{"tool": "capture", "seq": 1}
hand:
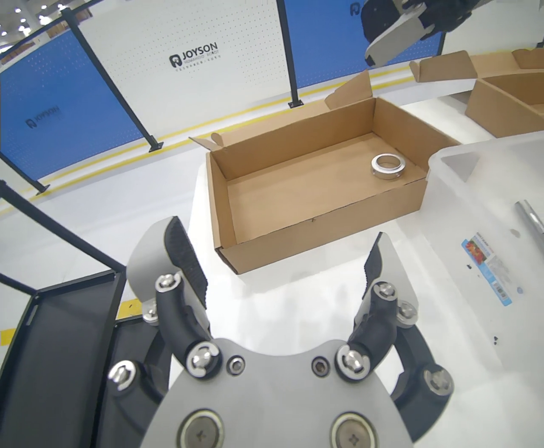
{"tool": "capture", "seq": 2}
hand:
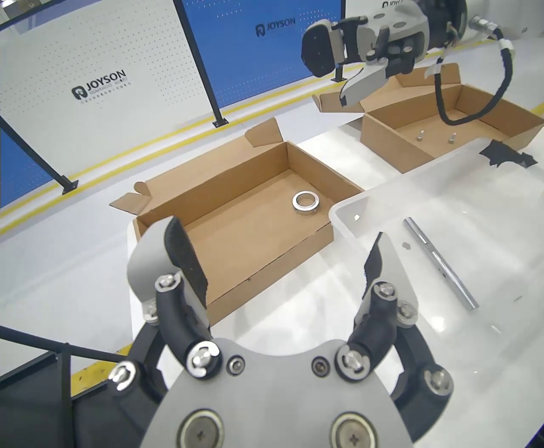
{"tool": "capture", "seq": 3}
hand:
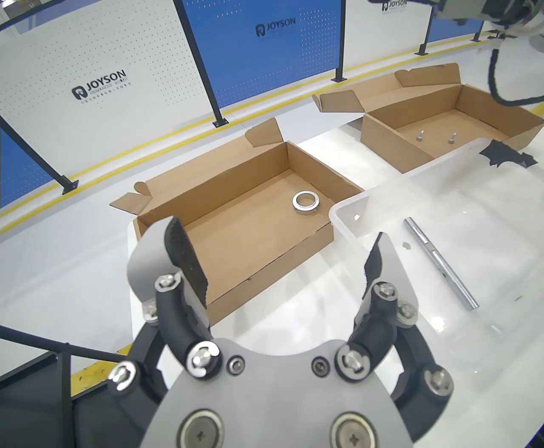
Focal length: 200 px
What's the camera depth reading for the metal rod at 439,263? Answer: about 10.8 in
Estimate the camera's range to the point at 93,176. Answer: about 57.6 in
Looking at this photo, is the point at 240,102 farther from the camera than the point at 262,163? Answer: yep
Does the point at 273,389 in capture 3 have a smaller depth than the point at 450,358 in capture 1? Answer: yep
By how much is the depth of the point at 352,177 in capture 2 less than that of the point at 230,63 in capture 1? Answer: 41.4 in
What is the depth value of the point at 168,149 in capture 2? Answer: about 62.1 in
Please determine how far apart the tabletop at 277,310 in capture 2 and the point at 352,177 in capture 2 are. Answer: about 11.8 in
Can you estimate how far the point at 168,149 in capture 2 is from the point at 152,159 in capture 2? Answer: about 5.5 in
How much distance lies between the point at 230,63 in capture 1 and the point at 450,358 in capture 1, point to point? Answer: about 74.9 in
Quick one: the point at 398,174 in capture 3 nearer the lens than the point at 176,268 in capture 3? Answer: nope
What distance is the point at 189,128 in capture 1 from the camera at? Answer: about 67.2 in
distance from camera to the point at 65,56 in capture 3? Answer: about 42.4 in
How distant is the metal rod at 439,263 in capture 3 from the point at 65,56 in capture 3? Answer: about 77.8 in
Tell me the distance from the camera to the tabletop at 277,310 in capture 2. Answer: about 11.2 in
